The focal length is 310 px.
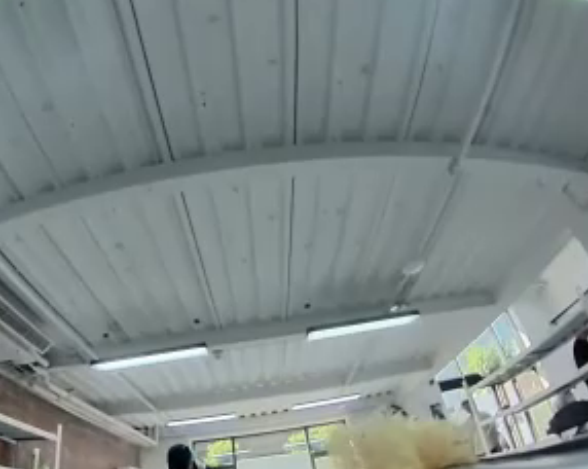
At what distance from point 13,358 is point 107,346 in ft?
3.318

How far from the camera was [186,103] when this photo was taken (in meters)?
1.629

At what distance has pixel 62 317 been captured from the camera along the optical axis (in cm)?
239.3

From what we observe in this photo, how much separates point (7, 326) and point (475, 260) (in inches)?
178.29

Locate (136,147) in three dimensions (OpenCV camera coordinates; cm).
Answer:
(-86.8, -54.1, 169.6)

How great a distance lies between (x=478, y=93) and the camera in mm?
1926

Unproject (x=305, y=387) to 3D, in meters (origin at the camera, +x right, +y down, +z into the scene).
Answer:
(0.224, 2.379, 4.460)

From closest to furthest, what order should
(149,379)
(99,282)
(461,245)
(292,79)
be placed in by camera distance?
(292,79)
(99,282)
(461,245)
(149,379)

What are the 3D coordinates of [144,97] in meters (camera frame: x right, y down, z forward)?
(-0.735, -0.749, 1.539)

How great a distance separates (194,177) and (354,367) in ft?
13.269

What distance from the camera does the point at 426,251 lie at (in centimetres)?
286.9

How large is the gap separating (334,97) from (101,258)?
1921 millimetres

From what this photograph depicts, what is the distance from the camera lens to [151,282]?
241.8 centimetres

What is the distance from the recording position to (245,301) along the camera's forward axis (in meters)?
2.886

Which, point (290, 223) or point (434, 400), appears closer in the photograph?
point (290, 223)

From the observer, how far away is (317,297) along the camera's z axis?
10.165 ft

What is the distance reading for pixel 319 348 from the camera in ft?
12.731

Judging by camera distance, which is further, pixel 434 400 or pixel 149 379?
pixel 434 400

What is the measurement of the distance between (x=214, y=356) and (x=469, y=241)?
3.127 metres

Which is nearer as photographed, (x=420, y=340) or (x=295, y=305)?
(x=295, y=305)

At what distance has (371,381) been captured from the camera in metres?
4.559

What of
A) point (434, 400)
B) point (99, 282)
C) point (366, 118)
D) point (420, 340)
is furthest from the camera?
point (434, 400)

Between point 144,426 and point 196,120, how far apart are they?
5.314 meters
